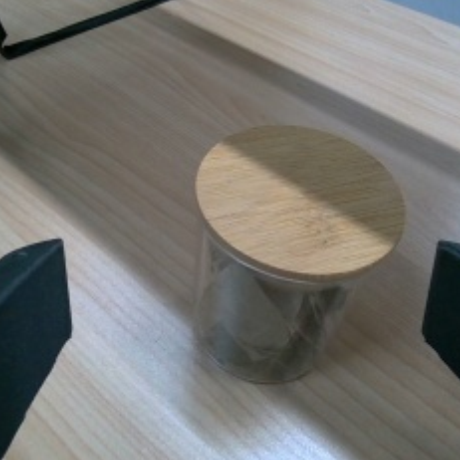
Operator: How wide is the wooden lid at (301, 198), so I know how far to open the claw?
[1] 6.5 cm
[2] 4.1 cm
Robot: [1]
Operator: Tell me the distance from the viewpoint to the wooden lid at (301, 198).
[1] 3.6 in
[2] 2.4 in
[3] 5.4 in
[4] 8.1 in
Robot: [3]
